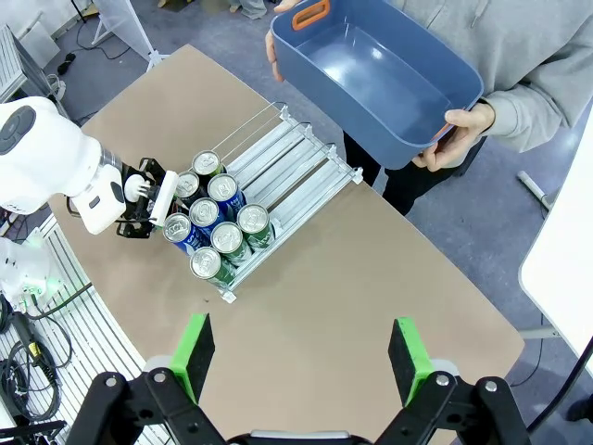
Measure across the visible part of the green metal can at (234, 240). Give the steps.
Physical size ≈ 4.5 cm
Opposite edges: (222, 253), (242, 233)
Size in the image = √((242 − 222)² + (253 − 233)²) = 28 px
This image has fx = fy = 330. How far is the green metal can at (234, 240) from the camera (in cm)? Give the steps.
Depth = focal length × physical size / size in the image = 330 × 4.5 / 28 = 53.0 cm
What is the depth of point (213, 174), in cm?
59.1
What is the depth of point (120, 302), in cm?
63.8
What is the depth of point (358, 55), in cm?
51.1
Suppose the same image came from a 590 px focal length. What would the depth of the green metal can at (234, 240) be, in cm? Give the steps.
Depth = focal length × physical size / size in the image = 590 × 4.5 / 28 = 94.8 cm
